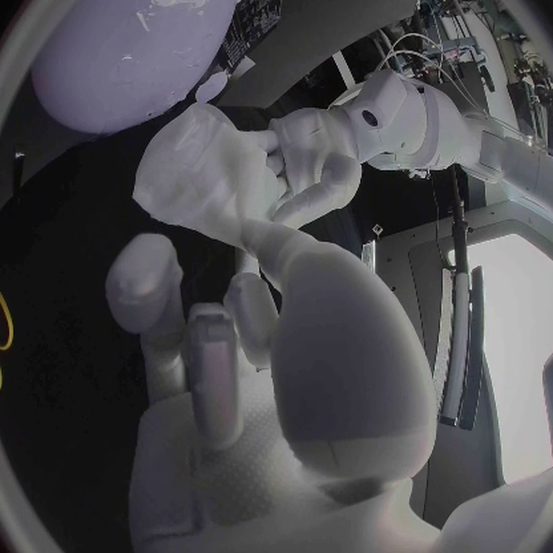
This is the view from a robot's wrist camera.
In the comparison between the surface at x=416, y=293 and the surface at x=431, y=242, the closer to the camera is the surface at x=416, y=293.
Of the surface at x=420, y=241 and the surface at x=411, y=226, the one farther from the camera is the surface at x=411, y=226.
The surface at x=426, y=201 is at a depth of one hundred ninety-nine centimetres.
